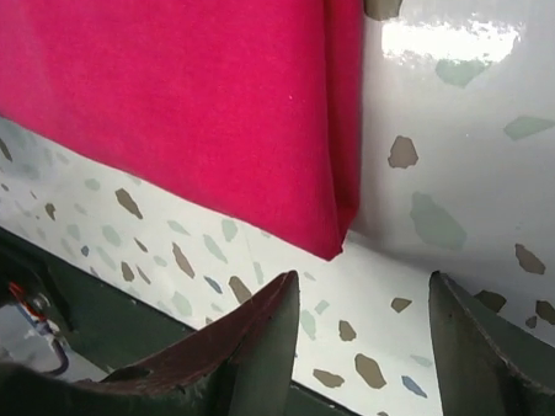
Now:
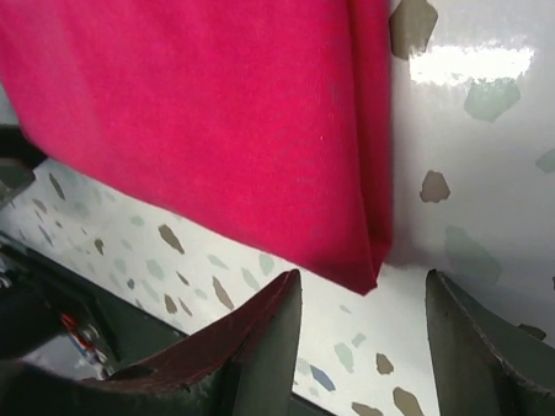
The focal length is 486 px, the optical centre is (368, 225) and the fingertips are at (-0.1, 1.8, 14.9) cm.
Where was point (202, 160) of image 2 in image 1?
[163, 118]
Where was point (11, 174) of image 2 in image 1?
out of view
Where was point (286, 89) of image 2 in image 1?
[254, 45]
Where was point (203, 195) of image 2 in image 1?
[164, 155]
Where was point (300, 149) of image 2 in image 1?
[268, 108]
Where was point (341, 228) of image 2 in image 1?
[308, 192]
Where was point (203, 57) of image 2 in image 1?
[166, 8]
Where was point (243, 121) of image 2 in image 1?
[207, 77]
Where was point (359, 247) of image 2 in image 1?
[325, 212]
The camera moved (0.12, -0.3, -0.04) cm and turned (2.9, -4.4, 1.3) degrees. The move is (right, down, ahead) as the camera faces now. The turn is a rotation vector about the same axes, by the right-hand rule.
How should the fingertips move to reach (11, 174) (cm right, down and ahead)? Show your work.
Match in image 1: out of view, so can't triangulate
Depth by eye ≈ 22.6 cm
Right of the camera ≈ -16.8 cm
Down from the camera ≈ -2.4 cm
Offset = (right, down, depth) - fingertips = (-16.8, -2.4, 22.6) - (-0.1, 1.8, 14.9) = (-16.7, -4.2, 7.7) cm
Is that point where the fingertips would close? no
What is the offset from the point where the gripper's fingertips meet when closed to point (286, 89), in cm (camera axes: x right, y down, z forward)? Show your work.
Match in image 1: (254, 45)
Lens distortion: small
Corrected for the turn = (254, 45) rotated by (-2.9, 4.4, -1.3) degrees = (291, 77)
Shift in y = 77 - 89 = -12 px
Pixels from centre = 77 - 225 = -148 px
Depth = (focal length * move down - pixels from centre * move ahead) / shift = (486 * (-0.3) - (-148) * (-0.04)) / (-12) = (-145.8 - 5.92) / (-12) = -151.72 / (-12) = 12.6 cm
Right of the camera = (x - centre x) * depth / focal length = (286 - 368) * 12.6 / 486 = -2.1 cm
Down from the camera = (y - centre y) * depth / focal length = (89 - 225) * 12.6 / 486 = -3.5 cm
Offset = (right, down, depth) - fingertips = (-2.1, -3.5, 12.6) - (-0.1, 1.8, 14.9) = (-2.0, -5.3, -2.3) cm
Is that point where the fingertips would close? no
